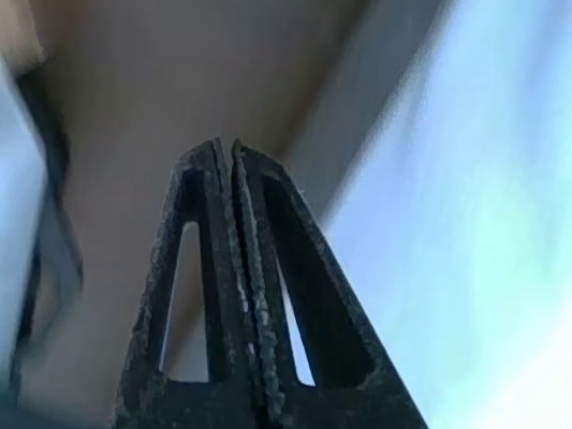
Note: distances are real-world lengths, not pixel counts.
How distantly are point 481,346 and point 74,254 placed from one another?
41.5 cm

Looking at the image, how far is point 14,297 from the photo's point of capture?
65.2cm

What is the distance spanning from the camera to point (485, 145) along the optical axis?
0.425m

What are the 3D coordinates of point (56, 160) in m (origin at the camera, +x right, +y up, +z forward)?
(-0.214, 0.050, 0.617)

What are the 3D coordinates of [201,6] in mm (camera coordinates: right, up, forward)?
(-98, 237, 776)

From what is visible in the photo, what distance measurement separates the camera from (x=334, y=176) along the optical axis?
0.583 m

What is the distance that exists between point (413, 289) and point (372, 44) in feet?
0.912

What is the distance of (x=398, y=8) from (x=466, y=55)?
165 millimetres

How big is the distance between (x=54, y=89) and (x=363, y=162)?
446mm

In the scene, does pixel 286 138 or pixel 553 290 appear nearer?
pixel 553 290

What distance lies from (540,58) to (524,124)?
0.038 metres

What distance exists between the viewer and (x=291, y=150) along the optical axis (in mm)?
727

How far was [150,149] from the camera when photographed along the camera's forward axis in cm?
85.6

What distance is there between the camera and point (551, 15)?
1.327 feet

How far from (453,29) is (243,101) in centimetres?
38.2

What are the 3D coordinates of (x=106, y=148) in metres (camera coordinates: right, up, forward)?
(-0.228, 0.083, 0.851)

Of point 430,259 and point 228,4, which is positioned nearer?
point 430,259

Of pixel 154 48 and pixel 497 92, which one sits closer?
pixel 497 92

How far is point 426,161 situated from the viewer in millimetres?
474

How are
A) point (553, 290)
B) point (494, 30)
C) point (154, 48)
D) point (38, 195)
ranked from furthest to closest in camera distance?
point (154, 48)
point (38, 195)
point (494, 30)
point (553, 290)

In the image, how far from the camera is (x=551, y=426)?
349mm

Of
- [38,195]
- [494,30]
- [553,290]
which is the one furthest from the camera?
[38,195]

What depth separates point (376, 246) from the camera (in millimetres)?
483
